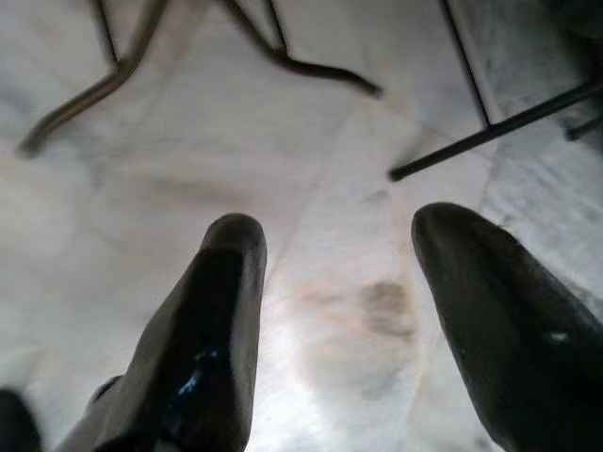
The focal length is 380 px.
Pixel (366,302) is at a depth of 0.661 m.
The photo places pixel (531,56) at a depth of 0.823 m.
Along the optical axis, pixel (301,360) is offset behind pixel (260,37) by 0.151 m.
The depth of pixel (375,359) is 0.647 m.
Pixel (260,37) and pixel (375,359) are 0.529 m apart.
The range from the camera to pixel (580,249) is 0.762 m.
The distance from the camera to pixel (133,257) is 0.618 m.
